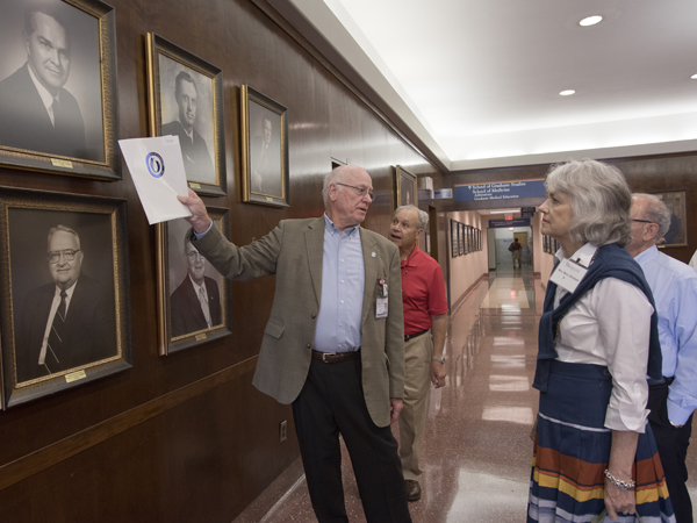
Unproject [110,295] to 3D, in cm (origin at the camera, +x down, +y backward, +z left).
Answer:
(14, -181, 95)

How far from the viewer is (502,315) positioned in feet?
33.0

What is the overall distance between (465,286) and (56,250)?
13.8 metres

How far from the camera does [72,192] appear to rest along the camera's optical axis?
1.66m

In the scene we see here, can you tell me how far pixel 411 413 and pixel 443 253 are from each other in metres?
7.78

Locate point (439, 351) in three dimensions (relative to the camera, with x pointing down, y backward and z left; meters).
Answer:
(0.59, -2.94, -0.59)

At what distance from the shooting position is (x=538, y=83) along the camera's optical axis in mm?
6996

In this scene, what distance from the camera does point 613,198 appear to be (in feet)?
4.70

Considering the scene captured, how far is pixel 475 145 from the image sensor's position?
10.6 metres

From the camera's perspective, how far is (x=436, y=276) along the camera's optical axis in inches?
114

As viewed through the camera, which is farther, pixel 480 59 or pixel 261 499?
pixel 480 59

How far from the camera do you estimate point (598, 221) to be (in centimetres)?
142

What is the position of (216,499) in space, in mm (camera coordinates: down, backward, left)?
(1285, -2445, 713)

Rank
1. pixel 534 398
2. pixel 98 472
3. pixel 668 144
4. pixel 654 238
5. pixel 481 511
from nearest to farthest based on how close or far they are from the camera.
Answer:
1. pixel 98 472
2. pixel 654 238
3. pixel 481 511
4. pixel 534 398
5. pixel 668 144

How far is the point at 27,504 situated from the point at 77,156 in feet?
3.96

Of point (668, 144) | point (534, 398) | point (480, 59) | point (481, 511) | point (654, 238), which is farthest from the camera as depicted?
point (668, 144)

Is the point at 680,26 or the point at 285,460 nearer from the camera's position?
the point at 285,460

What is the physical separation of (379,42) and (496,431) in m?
4.46

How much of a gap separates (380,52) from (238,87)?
3.61 metres

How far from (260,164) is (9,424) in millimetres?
1898

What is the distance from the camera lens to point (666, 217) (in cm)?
219

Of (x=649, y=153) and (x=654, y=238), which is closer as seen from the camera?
(x=654, y=238)

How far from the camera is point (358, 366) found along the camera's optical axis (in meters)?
1.97
